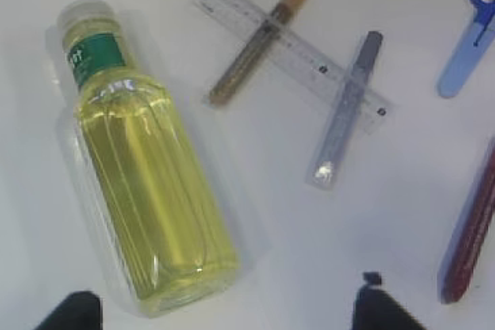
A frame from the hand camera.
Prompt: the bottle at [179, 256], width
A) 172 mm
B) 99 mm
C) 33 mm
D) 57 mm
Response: D)

